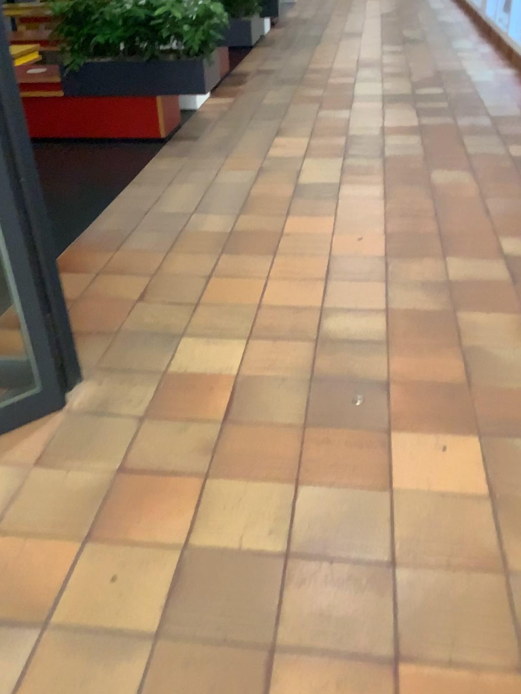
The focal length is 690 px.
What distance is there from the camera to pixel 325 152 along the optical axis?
4.54 meters

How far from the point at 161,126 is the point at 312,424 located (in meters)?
3.36

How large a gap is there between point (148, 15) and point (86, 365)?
9.46 ft

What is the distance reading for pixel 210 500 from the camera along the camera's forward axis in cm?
187

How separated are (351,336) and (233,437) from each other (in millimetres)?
704

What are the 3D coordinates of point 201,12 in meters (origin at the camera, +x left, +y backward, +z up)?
(0.39, -4.50, 2.20)

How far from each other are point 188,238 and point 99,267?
49 cm

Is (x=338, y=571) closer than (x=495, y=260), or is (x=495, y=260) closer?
(x=338, y=571)

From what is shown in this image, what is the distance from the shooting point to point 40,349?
2115mm

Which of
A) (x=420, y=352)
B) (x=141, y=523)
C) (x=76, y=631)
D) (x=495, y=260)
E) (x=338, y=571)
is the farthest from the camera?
(x=495, y=260)

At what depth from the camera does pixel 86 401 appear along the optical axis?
2262mm

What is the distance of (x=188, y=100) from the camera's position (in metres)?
4.77

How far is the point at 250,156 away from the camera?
14.9ft

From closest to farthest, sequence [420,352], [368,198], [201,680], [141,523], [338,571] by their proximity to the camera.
[201,680], [338,571], [141,523], [420,352], [368,198]

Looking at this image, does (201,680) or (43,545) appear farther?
(43,545)

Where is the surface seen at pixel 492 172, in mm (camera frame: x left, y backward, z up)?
(-1383, -4098, 1040)

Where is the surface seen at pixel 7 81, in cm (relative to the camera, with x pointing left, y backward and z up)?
(67, -183, 71)

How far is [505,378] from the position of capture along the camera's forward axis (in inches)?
90.2

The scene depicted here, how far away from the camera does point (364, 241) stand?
3297 mm

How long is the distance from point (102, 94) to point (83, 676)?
4.00 meters

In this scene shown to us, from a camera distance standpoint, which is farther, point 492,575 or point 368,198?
point 368,198

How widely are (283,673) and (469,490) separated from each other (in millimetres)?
730

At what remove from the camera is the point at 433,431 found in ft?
6.83
